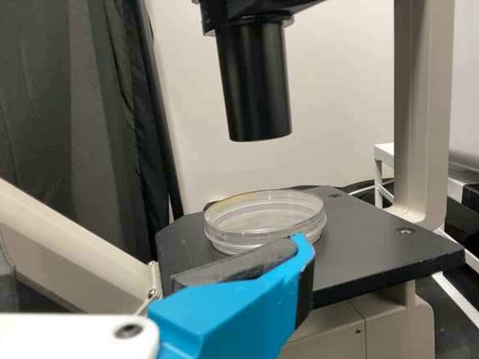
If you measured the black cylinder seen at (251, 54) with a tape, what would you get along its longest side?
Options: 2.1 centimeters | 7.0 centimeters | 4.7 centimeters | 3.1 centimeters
7.0 centimeters

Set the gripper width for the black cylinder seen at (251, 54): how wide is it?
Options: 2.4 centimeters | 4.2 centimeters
4.2 centimeters

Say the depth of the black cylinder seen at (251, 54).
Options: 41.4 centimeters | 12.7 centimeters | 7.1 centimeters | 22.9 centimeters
22.9 centimeters

